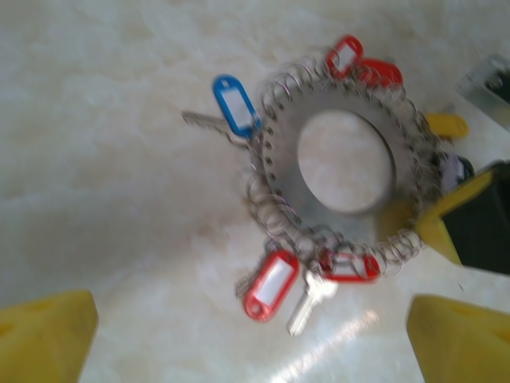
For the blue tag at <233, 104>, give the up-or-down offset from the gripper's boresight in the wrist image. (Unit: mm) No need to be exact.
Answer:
up by 31
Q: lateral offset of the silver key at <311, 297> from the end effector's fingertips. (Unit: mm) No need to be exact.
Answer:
right by 40
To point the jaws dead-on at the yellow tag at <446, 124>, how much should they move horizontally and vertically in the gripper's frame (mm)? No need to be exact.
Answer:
right by 171, then up by 7
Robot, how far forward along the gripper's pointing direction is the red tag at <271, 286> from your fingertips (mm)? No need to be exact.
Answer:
87
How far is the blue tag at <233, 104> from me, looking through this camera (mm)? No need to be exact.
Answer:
225
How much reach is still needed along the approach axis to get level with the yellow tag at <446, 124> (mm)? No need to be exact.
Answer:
205
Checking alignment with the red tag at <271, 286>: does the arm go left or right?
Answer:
right
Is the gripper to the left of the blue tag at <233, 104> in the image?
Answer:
No.
